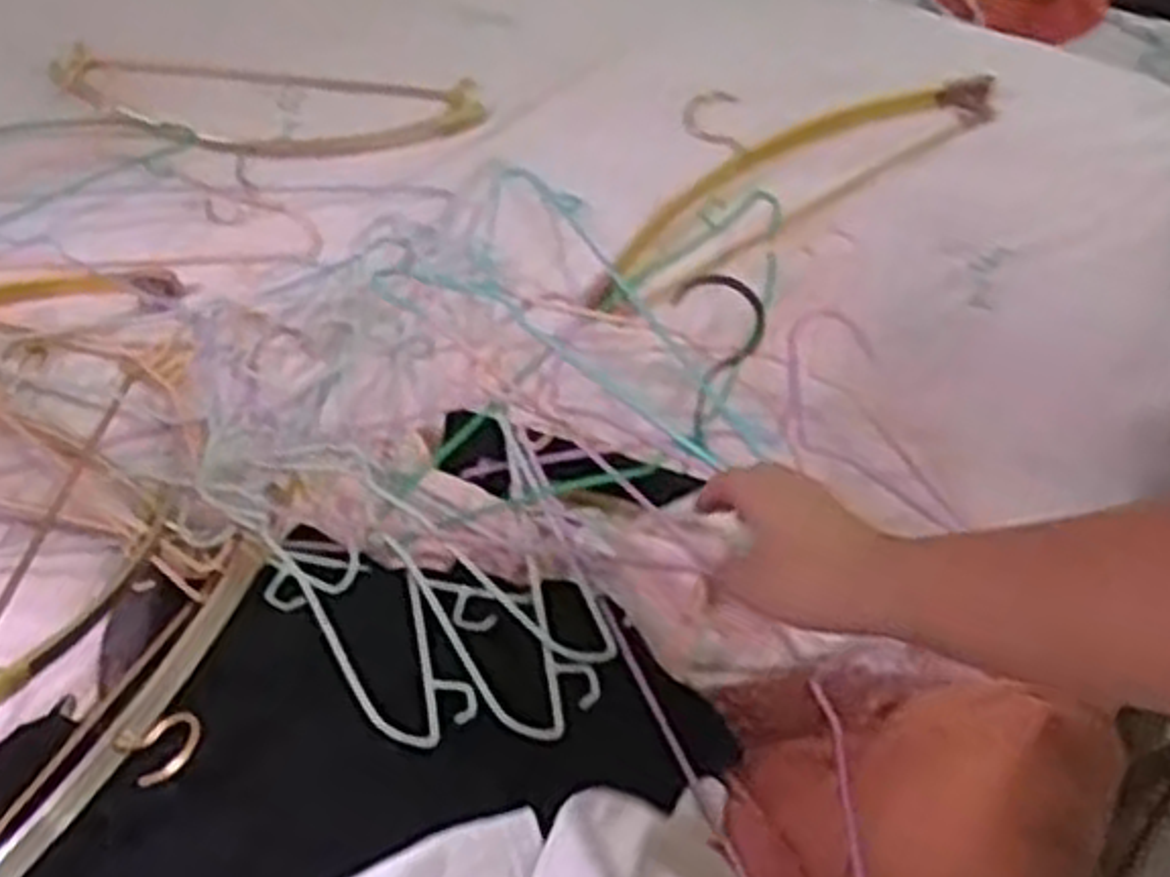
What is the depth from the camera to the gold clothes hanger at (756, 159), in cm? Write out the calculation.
Edge pixels: (588, 293), (994, 88)
Real size parallel to the image plane ~ 36.6 cm
Size in the image = sqrt((994 - 588)**2 + (293 - 88)**2) = 455 px
Focal length ~ 1300 px
Depth = focal length * real size / size in the image = 1300 * 36.6 / 455 = 104.6 cm
